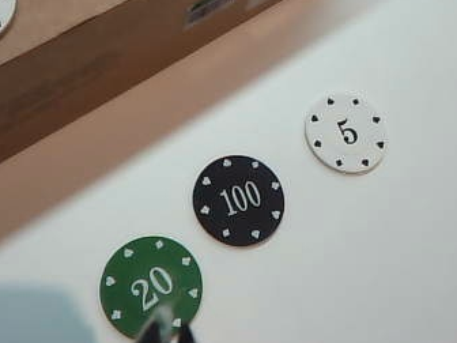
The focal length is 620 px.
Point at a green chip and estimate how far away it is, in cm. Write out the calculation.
Location: (153, 271)
Edges: (99, 292), (200, 278)
Span in pixels = sqrt((200 - 99)**2 + (292 - 278)**2) = 102 px
True span ~ 3.8 cm
Depth = focal length * true span / span in pixels = 620 * 3.8 / 102 = 23.1 cm
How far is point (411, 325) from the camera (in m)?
0.248
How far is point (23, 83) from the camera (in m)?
0.209
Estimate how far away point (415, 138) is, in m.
0.285
